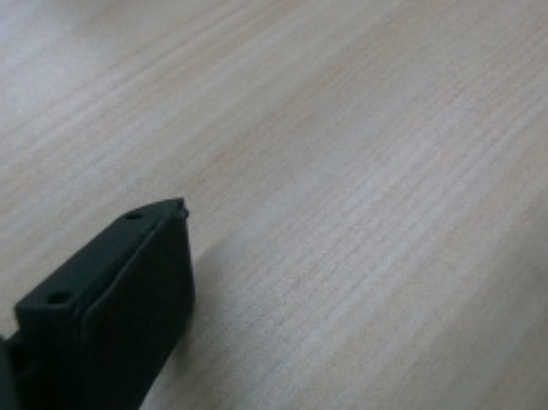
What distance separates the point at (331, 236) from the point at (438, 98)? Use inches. 2.0 inches
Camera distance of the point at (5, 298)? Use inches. 4.5 inches
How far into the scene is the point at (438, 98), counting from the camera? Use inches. 4.9 inches
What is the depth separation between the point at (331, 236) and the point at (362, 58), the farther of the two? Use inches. 0.9 inches
